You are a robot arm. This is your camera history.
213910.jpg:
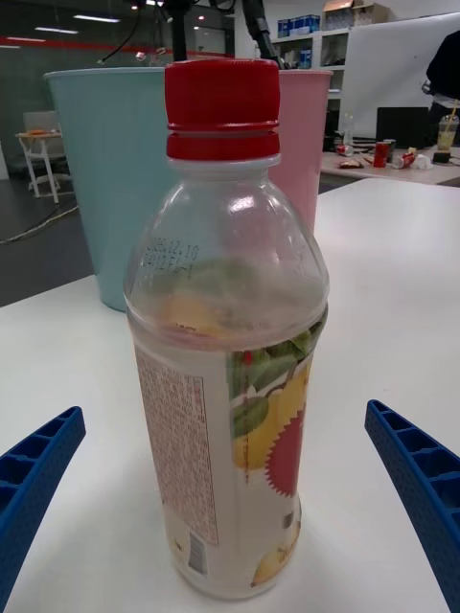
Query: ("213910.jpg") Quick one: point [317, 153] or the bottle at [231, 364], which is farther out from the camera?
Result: point [317, 153]
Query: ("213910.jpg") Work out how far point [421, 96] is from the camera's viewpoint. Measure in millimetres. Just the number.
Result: 5137
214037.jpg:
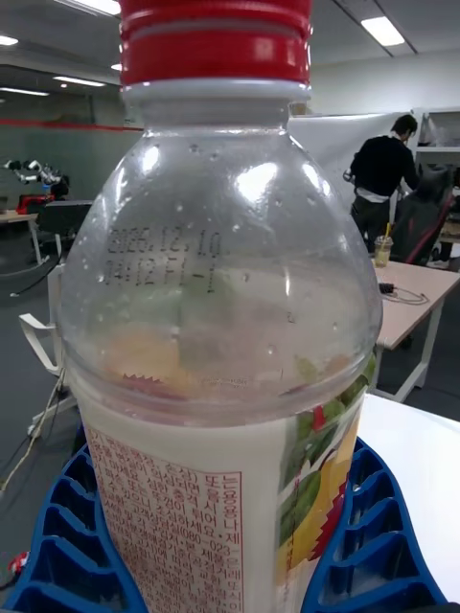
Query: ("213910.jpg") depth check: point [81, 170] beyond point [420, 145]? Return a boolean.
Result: false
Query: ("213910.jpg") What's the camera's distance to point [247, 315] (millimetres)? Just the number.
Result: 101
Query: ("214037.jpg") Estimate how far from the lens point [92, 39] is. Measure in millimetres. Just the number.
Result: 5195
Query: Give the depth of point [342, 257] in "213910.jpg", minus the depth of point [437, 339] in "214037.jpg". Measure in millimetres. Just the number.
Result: -2435
